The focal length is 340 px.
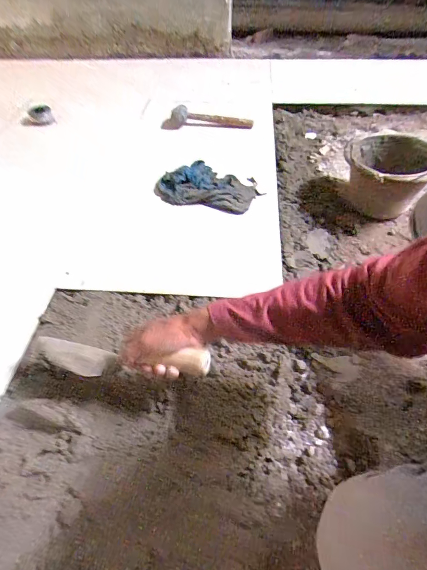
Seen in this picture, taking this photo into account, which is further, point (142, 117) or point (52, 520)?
point (142, 117)

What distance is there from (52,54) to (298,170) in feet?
6.144

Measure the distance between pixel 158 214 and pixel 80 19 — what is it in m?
1.553

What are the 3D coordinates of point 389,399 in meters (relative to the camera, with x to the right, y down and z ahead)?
(0.329, 0.213, 0.635)

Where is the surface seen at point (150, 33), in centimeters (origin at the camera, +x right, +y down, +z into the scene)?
(-34.1, -135.3, 183.4)

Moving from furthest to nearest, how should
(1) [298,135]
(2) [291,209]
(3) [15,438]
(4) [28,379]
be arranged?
(1) [298,135]
(2) [291,209]
(4) [28,379]
(3) [15,438]

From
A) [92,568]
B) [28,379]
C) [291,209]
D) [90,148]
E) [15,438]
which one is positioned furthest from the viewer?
[90,148]

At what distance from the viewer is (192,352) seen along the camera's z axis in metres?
0.480

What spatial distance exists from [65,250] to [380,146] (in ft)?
3.477

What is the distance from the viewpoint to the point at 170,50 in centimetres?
187.6

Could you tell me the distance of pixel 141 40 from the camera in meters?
1.832

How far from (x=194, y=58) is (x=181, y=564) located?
6.993ft

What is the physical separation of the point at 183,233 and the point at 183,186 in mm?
151

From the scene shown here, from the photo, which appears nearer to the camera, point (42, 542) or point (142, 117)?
point (42, 542)

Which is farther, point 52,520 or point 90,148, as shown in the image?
point 90,148

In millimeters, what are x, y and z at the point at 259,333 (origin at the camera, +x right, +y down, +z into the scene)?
(63, 67, 467)

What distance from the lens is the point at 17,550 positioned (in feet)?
1.493

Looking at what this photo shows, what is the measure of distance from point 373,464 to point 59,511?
489 mm

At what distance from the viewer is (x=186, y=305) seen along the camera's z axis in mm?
730

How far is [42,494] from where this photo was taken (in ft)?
1.596

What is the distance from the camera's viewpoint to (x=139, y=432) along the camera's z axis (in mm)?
548

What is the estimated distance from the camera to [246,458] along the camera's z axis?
530 mm

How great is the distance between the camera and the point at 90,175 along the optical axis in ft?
4.310
